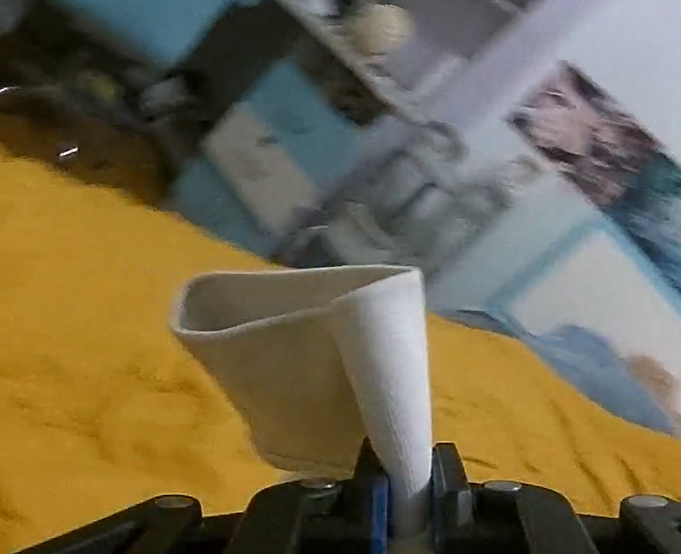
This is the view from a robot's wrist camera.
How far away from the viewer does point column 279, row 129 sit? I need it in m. 1.766 metres.
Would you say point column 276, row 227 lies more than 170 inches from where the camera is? Nope.
